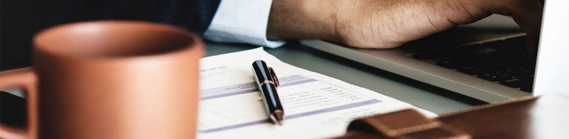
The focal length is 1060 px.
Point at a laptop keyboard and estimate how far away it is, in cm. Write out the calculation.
Pixel: (489, 61)
Edge pixels: (411, 55), (535, 66)
Size in the image = √((535 − 411)² + (66 − 55)²) = 124 px
True size ≈ 12.2 cm
Depth = focal length × true size ÷ size in the image = 1060 × 12.2 ÷ 124 = 104.3 cm
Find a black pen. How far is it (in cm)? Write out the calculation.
Pixel: (268, 90)
Edge pixels: (259, 60), (280, 124)
Size in the image = √((280 − 259)² + (124 − 60)²) = 67 px
True size ≈ 5.9 cm
Depth = focal length × true size ÷ size in the image = 1060 × 5.9 ÷ 67 = 93.3 cm
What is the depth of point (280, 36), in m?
1.203
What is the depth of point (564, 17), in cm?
88.8
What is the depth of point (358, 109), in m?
0.893
